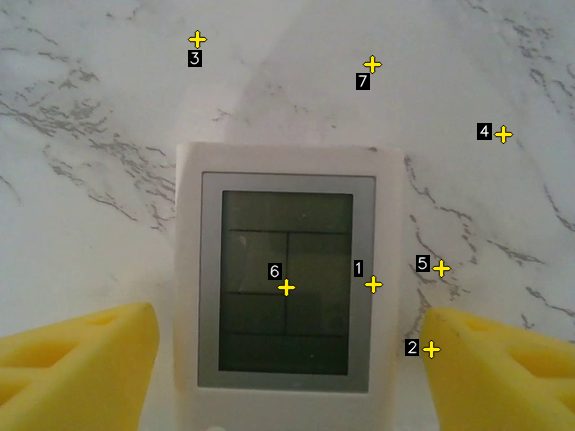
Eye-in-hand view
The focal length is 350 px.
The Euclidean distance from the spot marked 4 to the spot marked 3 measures four inches.
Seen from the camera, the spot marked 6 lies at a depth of three inches.
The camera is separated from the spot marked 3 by four inches.
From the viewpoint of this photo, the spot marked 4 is four inches away.
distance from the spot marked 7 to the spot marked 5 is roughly two inches
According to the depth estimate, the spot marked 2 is three inches from the camera.
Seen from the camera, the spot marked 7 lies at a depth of four inches.
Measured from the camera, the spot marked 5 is four inches away.
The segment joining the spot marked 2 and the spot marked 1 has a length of one inch.
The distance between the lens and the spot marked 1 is three inches.
